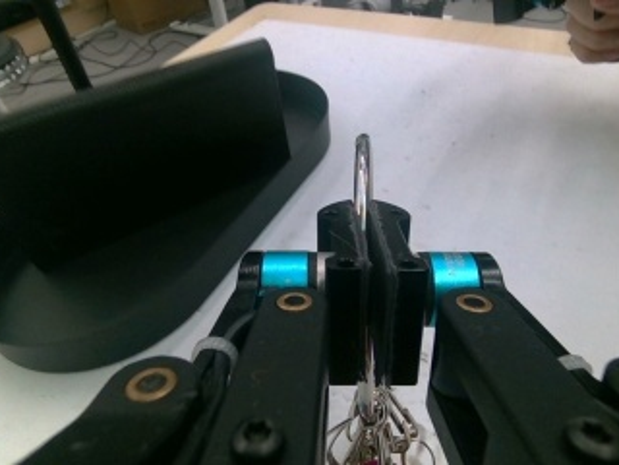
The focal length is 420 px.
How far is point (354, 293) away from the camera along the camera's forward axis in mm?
84

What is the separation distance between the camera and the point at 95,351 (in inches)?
8.44

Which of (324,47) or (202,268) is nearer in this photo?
(202,268)

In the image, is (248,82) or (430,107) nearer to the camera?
(248,82)

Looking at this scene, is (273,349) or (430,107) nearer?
(273,349)

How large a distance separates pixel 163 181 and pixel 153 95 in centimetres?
5.8

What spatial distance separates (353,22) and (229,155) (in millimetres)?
340

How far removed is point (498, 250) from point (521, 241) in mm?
18

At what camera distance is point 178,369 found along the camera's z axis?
0.06m

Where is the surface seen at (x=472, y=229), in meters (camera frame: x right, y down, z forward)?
(0.106, -0.002, 0.267)

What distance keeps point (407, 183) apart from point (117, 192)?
197 mm

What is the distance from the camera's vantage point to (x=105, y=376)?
0.726ft

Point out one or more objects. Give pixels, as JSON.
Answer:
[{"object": "ring", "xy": [360, 179]}]

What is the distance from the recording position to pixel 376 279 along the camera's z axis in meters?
0.09

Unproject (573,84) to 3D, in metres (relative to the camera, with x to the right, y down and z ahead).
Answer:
(0.244, -0.137, 0.377)

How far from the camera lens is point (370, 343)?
3.59 inches

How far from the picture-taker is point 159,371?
61 mm

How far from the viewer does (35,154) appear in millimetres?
234
